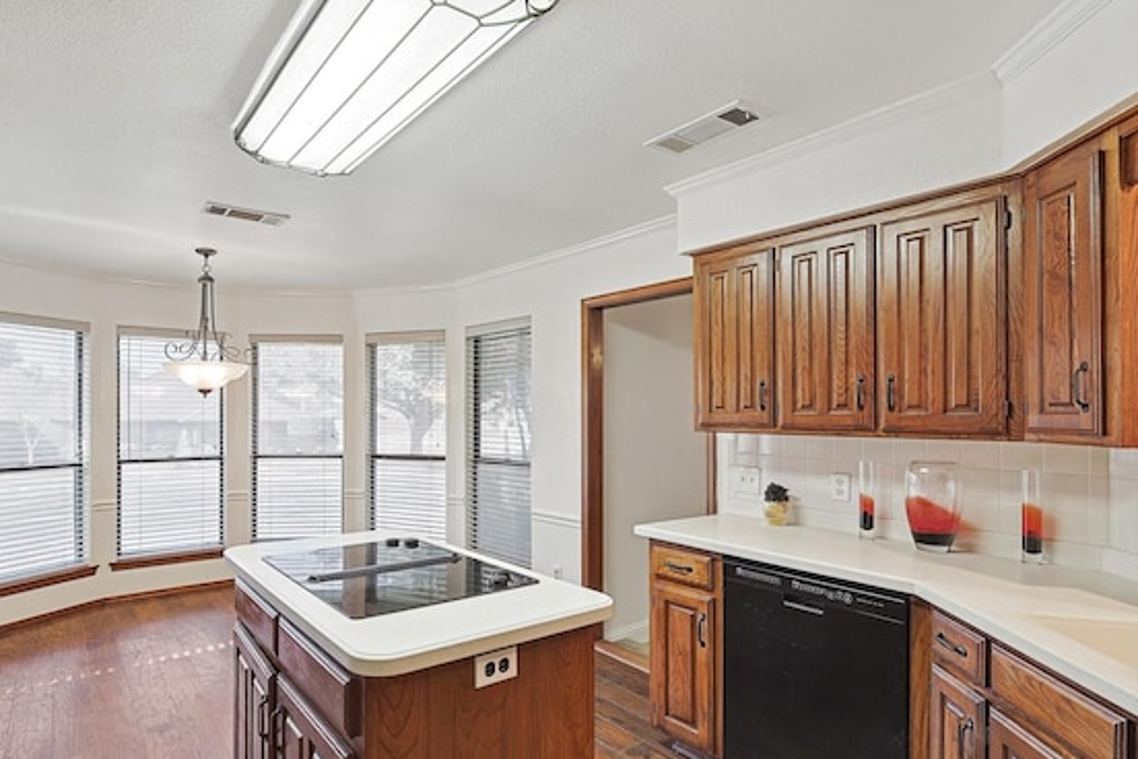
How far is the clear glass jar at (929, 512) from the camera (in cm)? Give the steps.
Endpoints: (933, 461), (932, 550)
Real size ≈ 33.8 cm
Size in the image = √((933 - 932)² + (550 - 461)²) = 89 px
Focal length ≈ 690 px
Distance = focal length · real size / size in the image = 690 · 33.8 / 89 = 262.0 cm
